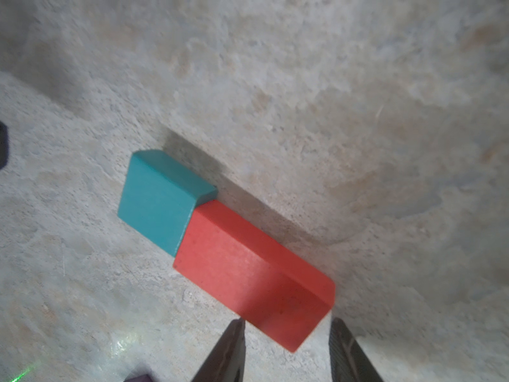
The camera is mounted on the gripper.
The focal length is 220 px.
Q1. How wide do my fingers need to spread to hold the teal block at (160, 197) (inches)?
A1. about 1.2 inches

Q2. If I'm looking through this camera, how far away is the long red block at (253, 268) (inches)?
A2. about 3.2 inches

